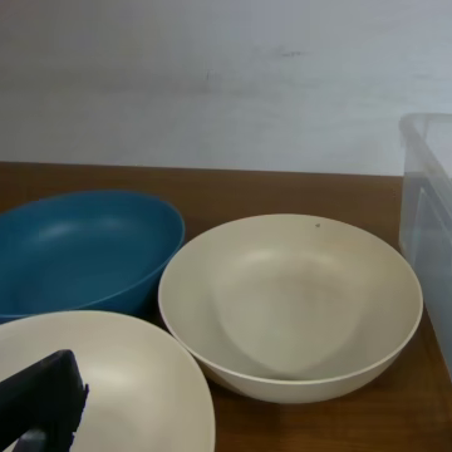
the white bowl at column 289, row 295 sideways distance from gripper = Right: 0.3 inches.
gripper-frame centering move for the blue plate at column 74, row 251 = Left: 8.6 inches / down: 5.5 inches.
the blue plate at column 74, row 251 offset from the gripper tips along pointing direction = 11.8 inches.
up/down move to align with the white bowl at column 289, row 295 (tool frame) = Down: 5.8 inches.
